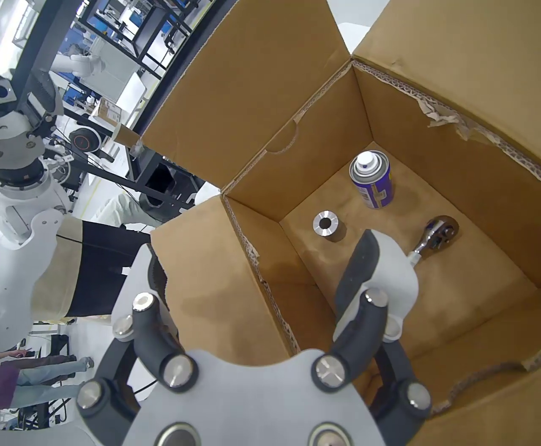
Operator: Please estimate how far the blue spray can at column 374, row 182 lies from the ratchet at column 438, row 234.
1: 0.104 metres
2: 0.048 metres
3: 0.022 metres
4: 0.223 metres
Robot: 1
Operator: Estimate the real-world distance between the point at column 144, row 161 and the point at column 172, row 372.
1: 0.723 metres
2: 1.574 metres
Robot: 1
Operator: Which one is deeper in the image, the blue spray can at column 374, row 182 or the point at column 144, row 161?
1: the blue spray can at column 374, row 182
2: the point at column 144, row 161
Robot: 2
Operator: Give me the difference in range between the point at column 310, row 200 and the point at column 458, row 235, the first being farther.
1: 0.134 metres
2: 0.064 metres
3: 0.031 metres
Robot: 1
Operator: Length of the straight line joining the point at column 297, row 52 and the point at column 456, row 286?
1: 0.173 metres
2: 0.323 metres
Robot: 2
Operator: how far the point at column 310, row 200 from the point at column 191, row 284
1: 0.248 metres
2: 0.460 metres
Robot: 1
Operator: Depth reading at the ratchet at column 438, row 234?
1: 0.240 metres
2: 0.109 metres
3: 0.525 metres
Robot: 1
Operator: Distance of the point at column 172, row 372 from the lens?
1: 0.086 metres
2: 0.061 metres
3: 0.121 metres
Robot: 2
